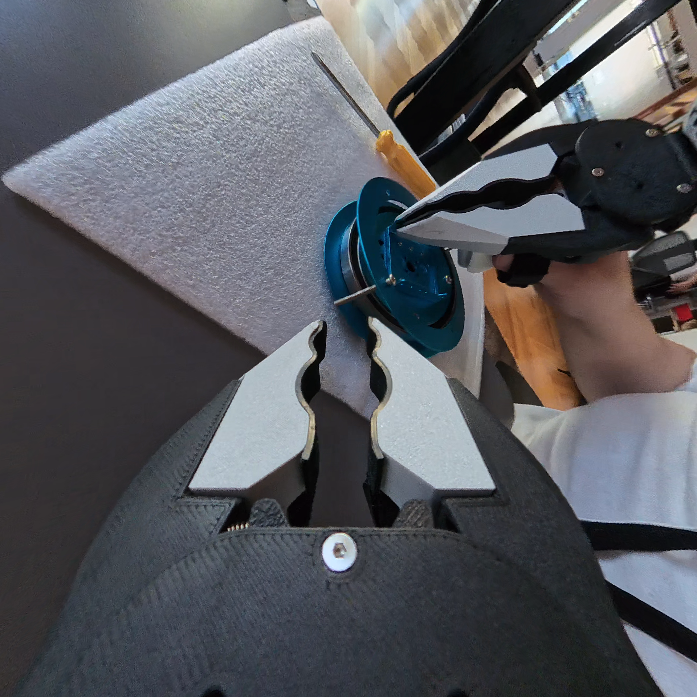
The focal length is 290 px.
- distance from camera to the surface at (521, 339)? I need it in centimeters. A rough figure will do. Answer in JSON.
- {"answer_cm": 226}
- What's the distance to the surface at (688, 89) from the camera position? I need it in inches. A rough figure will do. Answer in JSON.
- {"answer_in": 168}
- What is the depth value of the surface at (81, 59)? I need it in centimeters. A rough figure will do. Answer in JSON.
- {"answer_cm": 13}
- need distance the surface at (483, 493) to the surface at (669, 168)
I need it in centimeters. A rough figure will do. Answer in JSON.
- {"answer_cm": 22}
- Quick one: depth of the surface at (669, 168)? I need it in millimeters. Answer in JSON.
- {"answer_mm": 162}
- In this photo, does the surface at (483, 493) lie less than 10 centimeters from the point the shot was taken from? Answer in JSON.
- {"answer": true}
